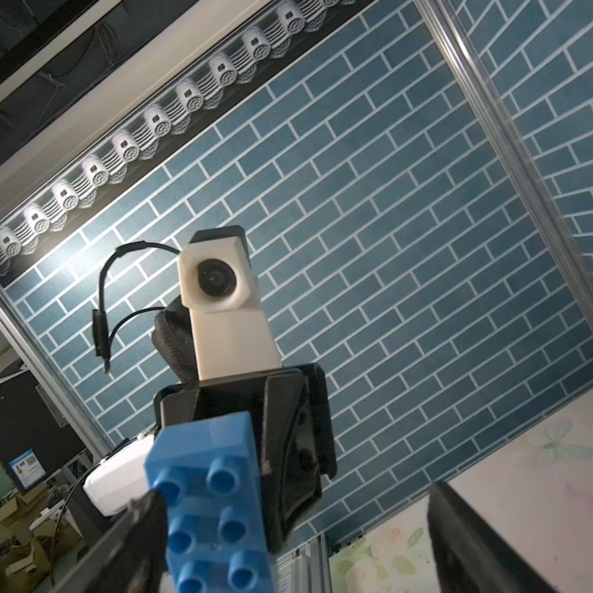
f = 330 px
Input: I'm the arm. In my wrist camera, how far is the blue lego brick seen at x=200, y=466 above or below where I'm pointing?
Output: up 0.2 inches
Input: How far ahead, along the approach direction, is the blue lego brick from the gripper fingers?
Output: 0.2 inches
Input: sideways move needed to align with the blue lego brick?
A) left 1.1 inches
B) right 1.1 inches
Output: A
